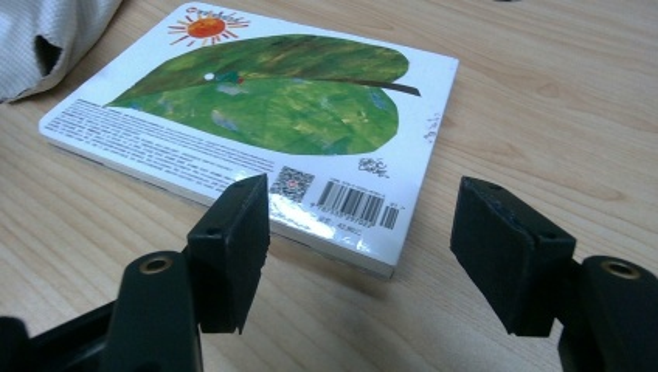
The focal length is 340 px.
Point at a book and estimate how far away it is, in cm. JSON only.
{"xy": [242, 95], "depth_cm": 16.9}
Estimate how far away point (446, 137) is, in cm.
17.4
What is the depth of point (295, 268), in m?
0.134
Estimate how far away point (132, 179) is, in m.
0.156
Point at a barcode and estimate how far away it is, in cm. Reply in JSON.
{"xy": [353, 205], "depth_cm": 13.4}
